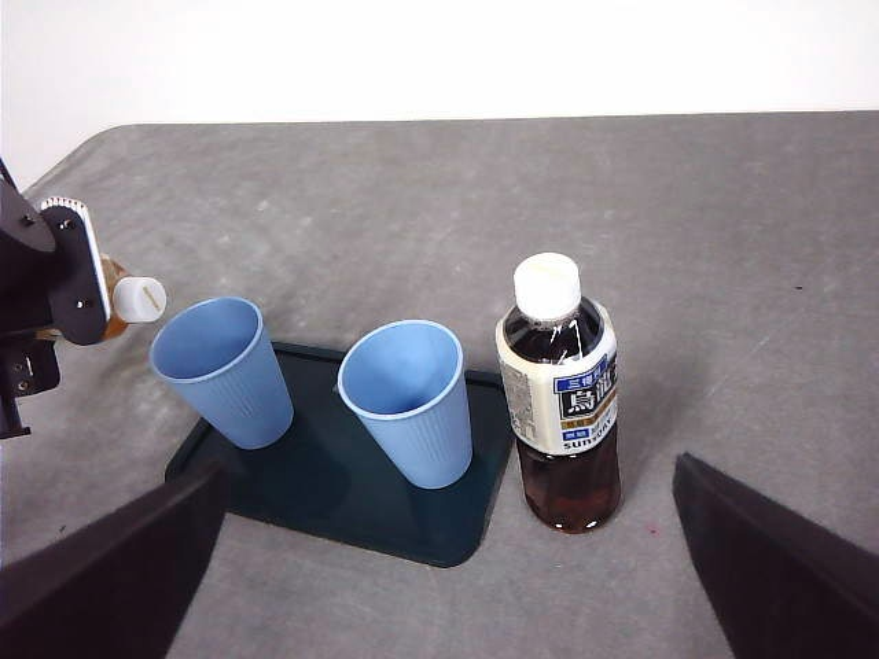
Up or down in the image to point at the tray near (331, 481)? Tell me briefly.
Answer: Pointing the TCP at the tray near (331, 481) means moving it in the image down.
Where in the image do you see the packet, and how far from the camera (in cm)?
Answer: There isn't a packet in this view.
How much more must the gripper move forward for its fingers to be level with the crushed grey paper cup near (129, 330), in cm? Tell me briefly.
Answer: I can't find the crushed grey paper cup in this picture.
